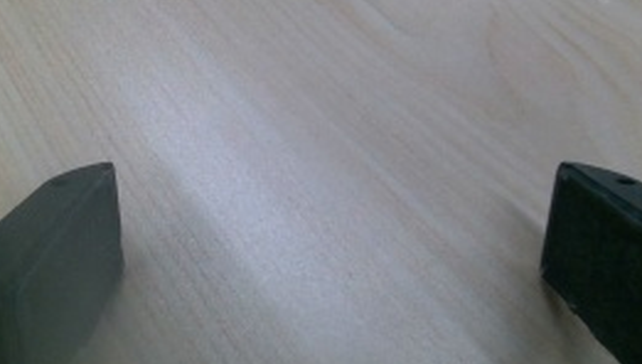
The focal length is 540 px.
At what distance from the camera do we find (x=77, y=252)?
0.241 ft

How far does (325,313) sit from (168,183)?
0.042 m

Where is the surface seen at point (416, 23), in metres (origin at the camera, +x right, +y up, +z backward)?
(0.024, 0.039, -0.133)

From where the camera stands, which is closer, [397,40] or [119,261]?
[119,261]

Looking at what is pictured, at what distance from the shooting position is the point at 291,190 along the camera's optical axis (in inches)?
4.36

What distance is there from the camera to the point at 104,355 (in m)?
0.094

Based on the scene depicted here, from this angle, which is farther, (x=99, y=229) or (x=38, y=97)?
(x=38, y=97)

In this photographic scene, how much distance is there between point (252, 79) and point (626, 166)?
0.273ft

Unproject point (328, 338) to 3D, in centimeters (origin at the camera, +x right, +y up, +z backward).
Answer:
(0.1, -2.8, -9.8)

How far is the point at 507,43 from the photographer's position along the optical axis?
0.131 metres

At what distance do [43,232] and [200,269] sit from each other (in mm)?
39

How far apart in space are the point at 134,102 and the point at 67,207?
2.04 inches

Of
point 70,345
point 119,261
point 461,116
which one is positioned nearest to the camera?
point 70,345

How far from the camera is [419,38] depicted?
0.131 m

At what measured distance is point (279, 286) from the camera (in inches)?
4.00

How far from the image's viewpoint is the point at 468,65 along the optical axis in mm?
128

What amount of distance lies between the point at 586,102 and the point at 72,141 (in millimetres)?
115

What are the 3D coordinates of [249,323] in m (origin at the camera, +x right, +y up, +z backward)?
(-0.013, -0.026, -0.098)

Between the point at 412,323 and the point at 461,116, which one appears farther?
the point at 461,116

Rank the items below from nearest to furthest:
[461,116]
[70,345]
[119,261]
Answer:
1. [70,345]
2. [119,261]
3. [461,116]

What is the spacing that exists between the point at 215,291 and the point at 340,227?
2.7cm

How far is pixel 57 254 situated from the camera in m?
0.067

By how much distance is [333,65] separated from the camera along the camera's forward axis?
126 mm
